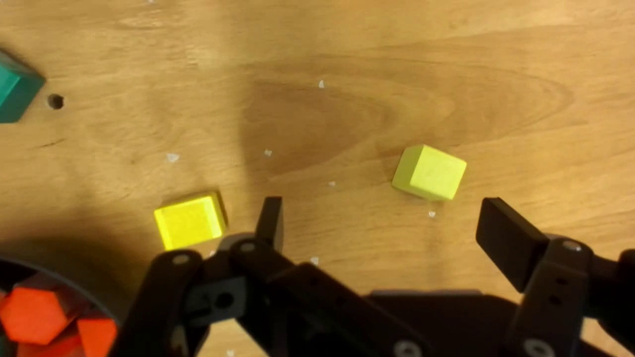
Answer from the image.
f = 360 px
In real life, the yellow block seen at x=190, y=219 is about 4 cm long.
Edge to edge, the yellow block seen at x=190, y=219 spans 3 cm.
The green block seen at x=21, y=81 and the red block seen at x=42, y=305 are 13 cm apart.
